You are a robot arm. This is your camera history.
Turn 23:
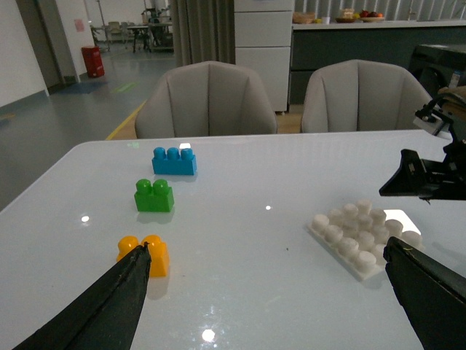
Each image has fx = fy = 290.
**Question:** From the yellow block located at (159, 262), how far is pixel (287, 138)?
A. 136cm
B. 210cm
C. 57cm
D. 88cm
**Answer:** C

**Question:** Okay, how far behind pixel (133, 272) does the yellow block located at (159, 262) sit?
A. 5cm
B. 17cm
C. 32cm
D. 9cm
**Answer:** C

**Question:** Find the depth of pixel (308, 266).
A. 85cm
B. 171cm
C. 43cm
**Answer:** C

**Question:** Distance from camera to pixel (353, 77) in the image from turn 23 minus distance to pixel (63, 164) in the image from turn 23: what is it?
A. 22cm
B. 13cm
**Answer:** A

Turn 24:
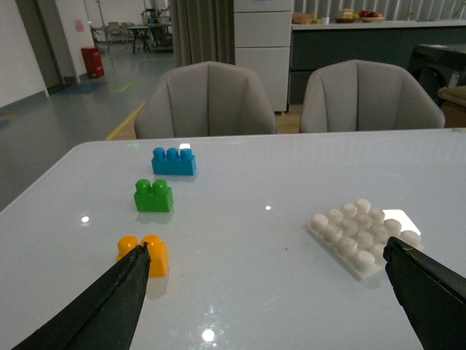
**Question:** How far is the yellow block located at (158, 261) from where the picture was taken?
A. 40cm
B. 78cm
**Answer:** A

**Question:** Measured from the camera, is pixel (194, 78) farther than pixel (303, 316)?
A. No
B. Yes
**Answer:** B

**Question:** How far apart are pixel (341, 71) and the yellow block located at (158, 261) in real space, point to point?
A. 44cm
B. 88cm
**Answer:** B

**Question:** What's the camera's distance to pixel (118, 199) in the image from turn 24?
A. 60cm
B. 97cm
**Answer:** A

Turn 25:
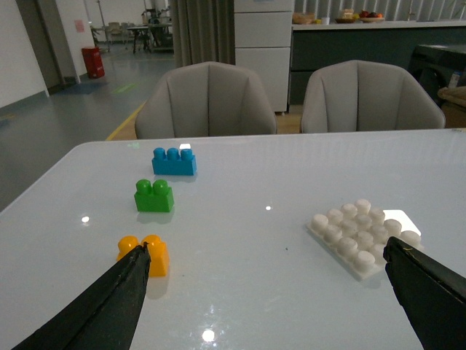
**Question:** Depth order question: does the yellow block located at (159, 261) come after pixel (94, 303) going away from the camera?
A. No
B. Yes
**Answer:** B

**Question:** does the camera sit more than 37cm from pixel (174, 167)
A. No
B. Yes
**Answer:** B

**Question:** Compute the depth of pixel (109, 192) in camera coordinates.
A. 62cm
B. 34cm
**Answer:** A

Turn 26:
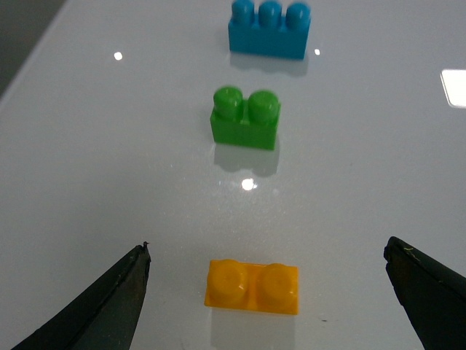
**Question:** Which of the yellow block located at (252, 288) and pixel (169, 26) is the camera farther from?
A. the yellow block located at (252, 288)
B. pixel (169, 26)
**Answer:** B

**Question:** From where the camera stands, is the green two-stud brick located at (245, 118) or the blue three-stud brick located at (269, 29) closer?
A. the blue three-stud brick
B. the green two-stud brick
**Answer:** B

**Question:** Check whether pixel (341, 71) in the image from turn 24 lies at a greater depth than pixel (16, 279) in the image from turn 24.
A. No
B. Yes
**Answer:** B

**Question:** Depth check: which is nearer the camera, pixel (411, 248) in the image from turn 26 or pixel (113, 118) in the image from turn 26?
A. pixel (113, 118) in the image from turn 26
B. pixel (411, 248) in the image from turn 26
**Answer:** B

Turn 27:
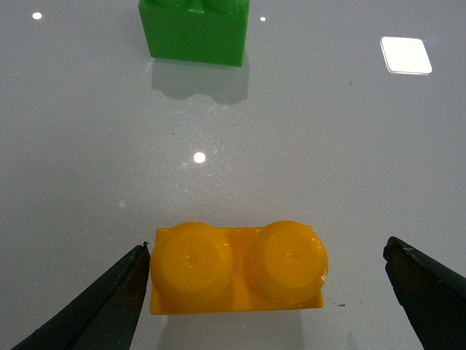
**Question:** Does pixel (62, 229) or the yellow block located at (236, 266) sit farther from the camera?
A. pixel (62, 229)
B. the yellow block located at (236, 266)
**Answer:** A

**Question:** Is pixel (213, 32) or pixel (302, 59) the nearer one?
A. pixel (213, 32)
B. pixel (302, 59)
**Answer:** A

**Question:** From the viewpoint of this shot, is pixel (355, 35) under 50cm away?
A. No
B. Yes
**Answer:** B

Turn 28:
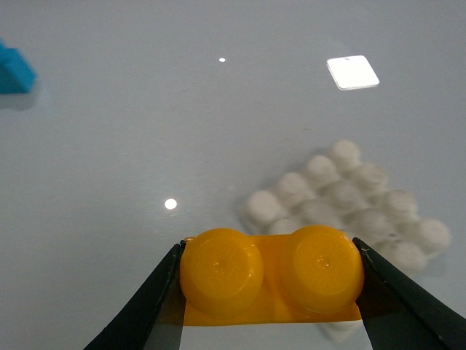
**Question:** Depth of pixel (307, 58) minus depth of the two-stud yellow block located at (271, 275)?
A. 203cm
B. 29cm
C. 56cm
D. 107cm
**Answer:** B

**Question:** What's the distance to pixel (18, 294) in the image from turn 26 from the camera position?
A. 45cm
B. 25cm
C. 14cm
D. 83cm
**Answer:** B

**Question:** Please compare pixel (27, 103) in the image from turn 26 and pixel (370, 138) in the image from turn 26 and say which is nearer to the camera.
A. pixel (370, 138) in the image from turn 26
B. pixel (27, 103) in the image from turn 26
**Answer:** A

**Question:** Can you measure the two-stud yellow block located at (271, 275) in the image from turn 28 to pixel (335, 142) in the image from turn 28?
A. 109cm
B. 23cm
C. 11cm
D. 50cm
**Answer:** B

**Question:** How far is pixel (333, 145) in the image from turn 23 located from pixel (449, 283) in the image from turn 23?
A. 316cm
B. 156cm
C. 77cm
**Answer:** C

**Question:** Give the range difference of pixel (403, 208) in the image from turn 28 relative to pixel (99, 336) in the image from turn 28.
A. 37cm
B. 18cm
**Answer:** B

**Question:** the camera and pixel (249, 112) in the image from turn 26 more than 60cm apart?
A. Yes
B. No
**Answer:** B

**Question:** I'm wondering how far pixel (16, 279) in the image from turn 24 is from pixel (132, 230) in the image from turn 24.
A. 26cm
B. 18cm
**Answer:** B

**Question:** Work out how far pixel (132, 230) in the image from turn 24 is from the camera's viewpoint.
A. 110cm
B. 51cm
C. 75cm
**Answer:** B

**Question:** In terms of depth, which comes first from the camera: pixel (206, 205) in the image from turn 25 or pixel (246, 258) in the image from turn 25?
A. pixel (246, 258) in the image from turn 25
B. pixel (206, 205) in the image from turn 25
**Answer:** A

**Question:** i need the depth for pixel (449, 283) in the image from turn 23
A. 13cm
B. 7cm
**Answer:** B

